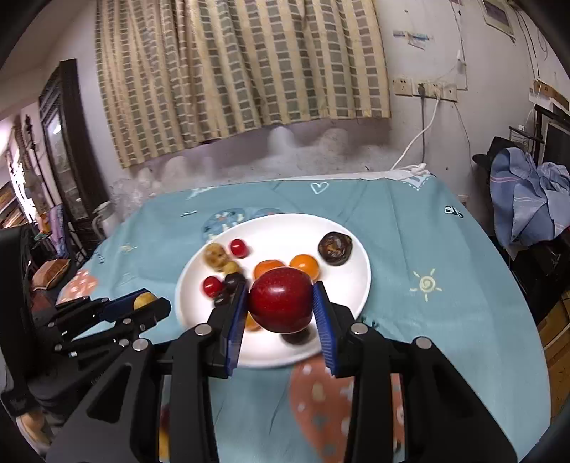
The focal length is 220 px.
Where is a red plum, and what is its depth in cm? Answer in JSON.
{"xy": [280, 300], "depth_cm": 10.7}
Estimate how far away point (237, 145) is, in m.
0.984
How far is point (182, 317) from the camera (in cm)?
23.1
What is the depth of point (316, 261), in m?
0.267
